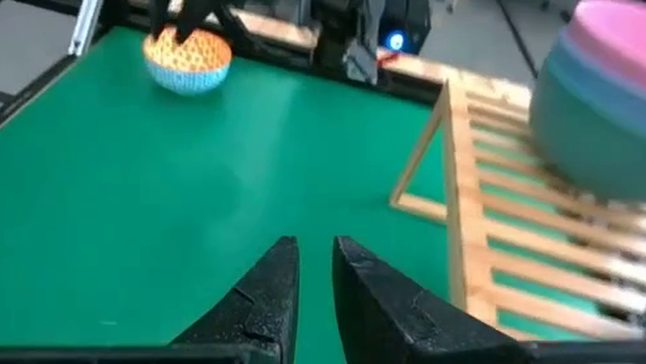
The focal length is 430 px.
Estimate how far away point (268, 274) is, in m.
0.08
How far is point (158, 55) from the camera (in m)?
0.58
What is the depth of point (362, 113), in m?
0.67
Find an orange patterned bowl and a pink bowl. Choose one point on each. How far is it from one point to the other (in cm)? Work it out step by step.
Orange patterned bowl: at (188, 66), depth ≈ 57.5 cm
Pink bowl: at (636, 36), depth ≈ 32.6 cm
Gap in the image plane ≈ 40.2 cm
Depth gap = 57.5 - 32.6 = 24.9 cm
Straight-line distance = √(gap in the image plane² + depth gap²) = √(40.2² + 24.9²) = 47.3 cm
